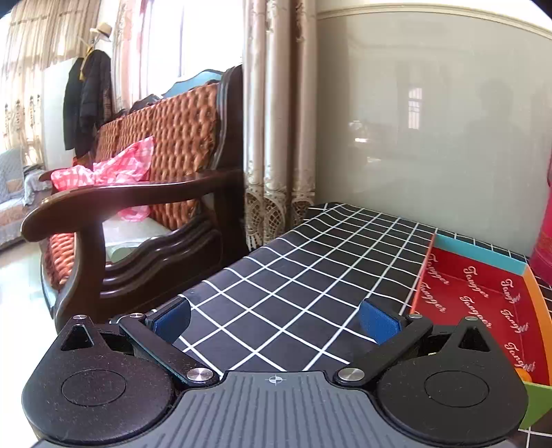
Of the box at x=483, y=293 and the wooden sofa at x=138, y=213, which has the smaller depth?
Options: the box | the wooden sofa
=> the box
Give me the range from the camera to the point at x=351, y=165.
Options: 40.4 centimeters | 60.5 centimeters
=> 60.5 centimeters
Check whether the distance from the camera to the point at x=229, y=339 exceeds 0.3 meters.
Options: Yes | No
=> No
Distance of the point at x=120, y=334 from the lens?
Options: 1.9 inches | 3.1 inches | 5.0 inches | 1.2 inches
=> 3.1 inches
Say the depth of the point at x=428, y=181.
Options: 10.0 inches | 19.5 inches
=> 19.5 inches
